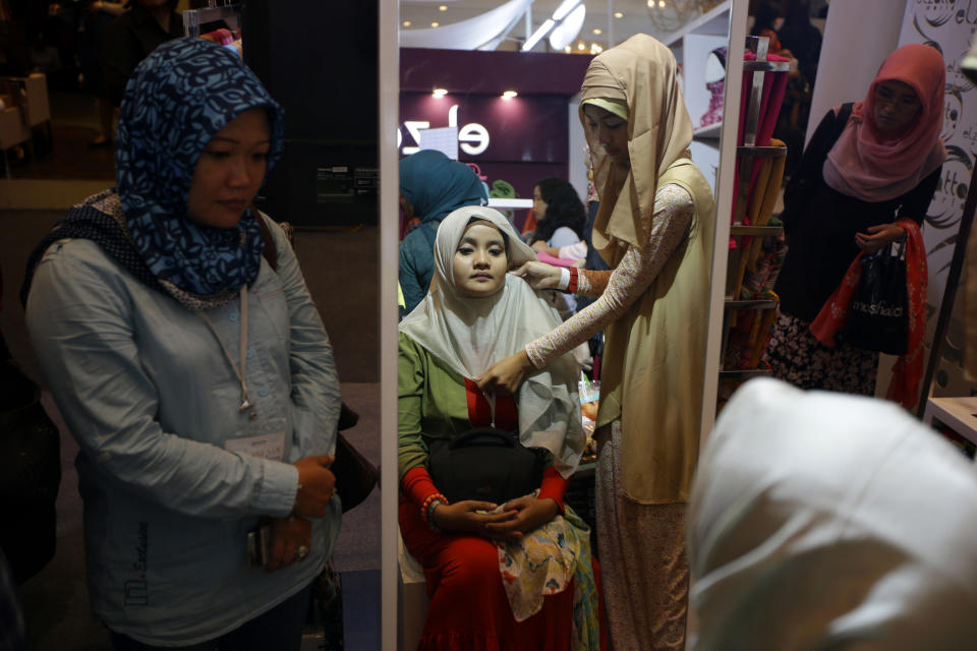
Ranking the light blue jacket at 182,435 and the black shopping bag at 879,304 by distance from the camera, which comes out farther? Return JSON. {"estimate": "black shopping bag"}
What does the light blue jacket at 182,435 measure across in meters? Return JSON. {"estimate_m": 0.42}
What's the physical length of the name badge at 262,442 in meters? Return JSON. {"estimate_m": 0.10}
